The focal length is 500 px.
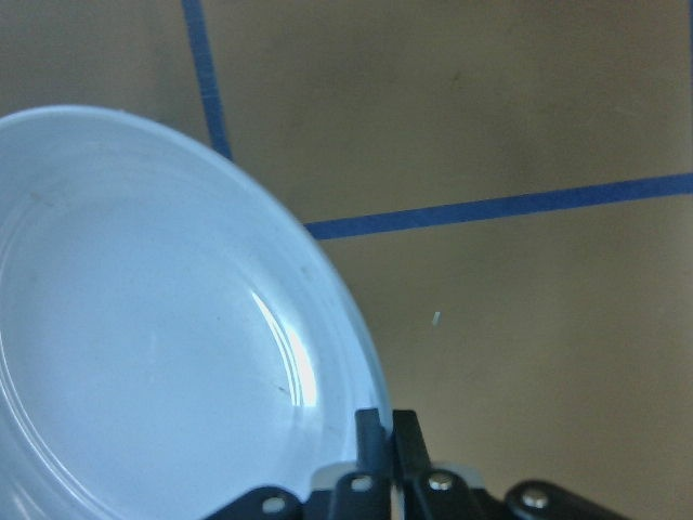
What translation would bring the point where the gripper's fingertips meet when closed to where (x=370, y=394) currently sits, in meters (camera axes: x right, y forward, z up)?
(-0.004, 0.013, 0.011)

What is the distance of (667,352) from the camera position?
0.265m

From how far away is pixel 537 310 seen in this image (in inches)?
10.47

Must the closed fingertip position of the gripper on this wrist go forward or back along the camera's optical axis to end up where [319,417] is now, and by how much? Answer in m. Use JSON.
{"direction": "forward", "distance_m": 0.023}

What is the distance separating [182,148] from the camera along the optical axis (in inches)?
6.18

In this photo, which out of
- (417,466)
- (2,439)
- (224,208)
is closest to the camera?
(417,466)

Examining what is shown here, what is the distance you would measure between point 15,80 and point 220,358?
0.676ft

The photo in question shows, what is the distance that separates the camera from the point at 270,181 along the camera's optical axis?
0.267 meters

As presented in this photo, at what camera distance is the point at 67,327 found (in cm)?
18.8

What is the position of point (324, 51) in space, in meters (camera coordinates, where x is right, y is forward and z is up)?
(-0.012, 0.251, 0.104)

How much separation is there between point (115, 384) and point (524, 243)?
0.200m

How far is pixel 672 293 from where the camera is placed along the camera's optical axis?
25.8 centimetres

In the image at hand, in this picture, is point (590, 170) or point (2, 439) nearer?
point (2, 439)

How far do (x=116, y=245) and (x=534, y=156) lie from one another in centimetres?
19.5

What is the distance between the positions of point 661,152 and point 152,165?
0.761 ft

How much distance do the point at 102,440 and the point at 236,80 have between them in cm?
17.8

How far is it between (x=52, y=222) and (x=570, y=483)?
290mm

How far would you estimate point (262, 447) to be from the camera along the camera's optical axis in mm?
190

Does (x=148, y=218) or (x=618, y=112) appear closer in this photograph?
(x=148, y=218)

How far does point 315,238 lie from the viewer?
27.1 centimetres

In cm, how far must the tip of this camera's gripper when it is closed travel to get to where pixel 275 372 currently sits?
4.8

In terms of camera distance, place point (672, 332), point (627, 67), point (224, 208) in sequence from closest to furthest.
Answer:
point (224, 208) < point (627, 67) < point (672, 332)

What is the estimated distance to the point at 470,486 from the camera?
11.3 cm

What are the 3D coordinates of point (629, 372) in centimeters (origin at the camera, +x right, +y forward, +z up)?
(15.0, 26.8, -6.0)

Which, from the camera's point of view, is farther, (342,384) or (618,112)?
(618,112)

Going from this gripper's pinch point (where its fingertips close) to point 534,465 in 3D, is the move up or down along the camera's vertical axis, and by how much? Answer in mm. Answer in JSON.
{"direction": "down", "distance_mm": 59}

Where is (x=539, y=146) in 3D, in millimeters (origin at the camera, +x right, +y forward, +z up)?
(95, 250, 56)
